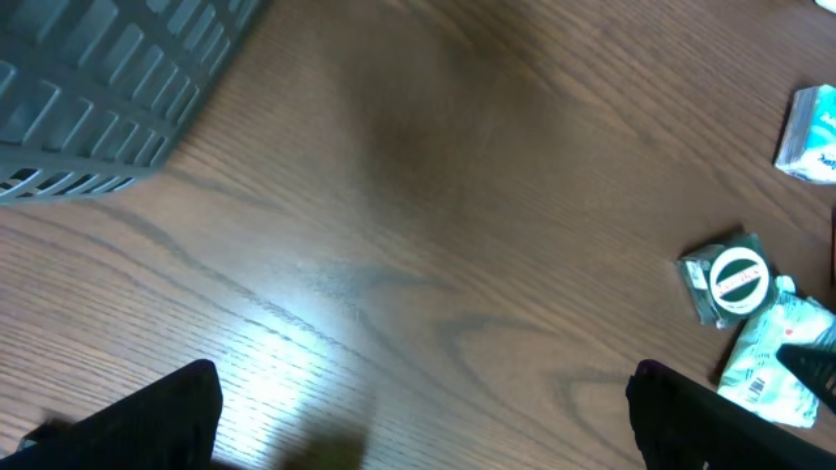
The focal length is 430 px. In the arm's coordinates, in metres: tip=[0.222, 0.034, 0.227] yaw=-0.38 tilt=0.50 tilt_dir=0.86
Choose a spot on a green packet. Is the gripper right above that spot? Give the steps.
Green packet: at (726, 274)
Going straight down, the gripper lands at: (365, 282)
Error right in the picture ≈ 0.298 m
Error up in the picture ≈ 0.008 m
Picture right, in the arm's axes = (cos(yaw), sin(yaw)) = (cos(-0.38), sin(-0.38)) = (0.929, -0.371)
Picture up, in the arm's axes = (-sin(yaw), cos(yaw)) = (0.371, 0.929)
Move = error right * picture right + error up * picture up = 0.298 * (0.929, -0.371) + 0.008 * (0.371, 0.929) = (0.280, -0.103) m
New position = tip + move = (0.222, 0.034) + (0.280, -0.103) = (0.502, -0.069) m
Length of the move = sqrt(0.280^2 + (-0.103)^2) = 0.298 m
Lined up (within 0.02 m)? 0.298 >= 0.02, so no
